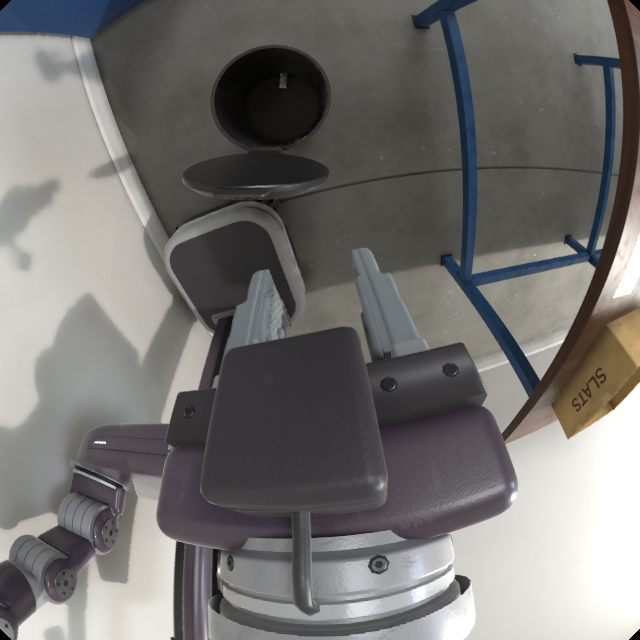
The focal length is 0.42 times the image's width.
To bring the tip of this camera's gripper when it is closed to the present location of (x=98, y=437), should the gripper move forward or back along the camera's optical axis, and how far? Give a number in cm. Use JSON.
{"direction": "forward", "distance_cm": 14.3}

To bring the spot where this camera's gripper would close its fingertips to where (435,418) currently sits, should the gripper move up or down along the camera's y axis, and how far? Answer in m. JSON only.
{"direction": "down", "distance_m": 0.048}

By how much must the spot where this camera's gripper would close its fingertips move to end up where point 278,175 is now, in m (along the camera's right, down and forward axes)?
(-0.058, -0.188, 0.195)

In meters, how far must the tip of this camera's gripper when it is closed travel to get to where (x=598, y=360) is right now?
0.53

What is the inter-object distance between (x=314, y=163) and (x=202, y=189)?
21.9 centimetres

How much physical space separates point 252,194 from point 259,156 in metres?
0.23

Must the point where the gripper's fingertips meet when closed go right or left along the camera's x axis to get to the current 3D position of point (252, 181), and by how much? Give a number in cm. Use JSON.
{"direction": "left", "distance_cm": 8.9}

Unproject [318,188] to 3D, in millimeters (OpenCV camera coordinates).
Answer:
(-5, -459, 859)

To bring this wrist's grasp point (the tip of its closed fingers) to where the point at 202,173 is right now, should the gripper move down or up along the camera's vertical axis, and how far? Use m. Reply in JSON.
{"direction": "up", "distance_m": 0.205}

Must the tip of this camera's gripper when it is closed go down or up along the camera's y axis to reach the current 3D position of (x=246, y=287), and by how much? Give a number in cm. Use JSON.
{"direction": "up", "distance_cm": 7.9}

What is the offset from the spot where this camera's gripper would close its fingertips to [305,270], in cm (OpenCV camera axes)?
(-5.6, -17.8, 92.8)

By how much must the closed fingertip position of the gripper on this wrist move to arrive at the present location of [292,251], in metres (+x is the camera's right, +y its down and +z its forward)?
(-0.086, -0.198, 0.690)

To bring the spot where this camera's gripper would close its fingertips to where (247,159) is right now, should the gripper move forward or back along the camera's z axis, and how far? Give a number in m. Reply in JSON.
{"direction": "forward", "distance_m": 0.268}

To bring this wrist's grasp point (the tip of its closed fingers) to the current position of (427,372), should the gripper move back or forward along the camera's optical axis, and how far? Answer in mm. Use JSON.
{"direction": "back", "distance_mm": 89}

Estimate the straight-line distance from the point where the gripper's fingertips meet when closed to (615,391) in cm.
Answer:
53.4

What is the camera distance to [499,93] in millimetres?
573

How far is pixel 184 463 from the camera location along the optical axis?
0.06 meters

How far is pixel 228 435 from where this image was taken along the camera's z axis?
4.3 centimetres

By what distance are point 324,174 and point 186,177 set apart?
21.5cm

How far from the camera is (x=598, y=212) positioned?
2.242 feet
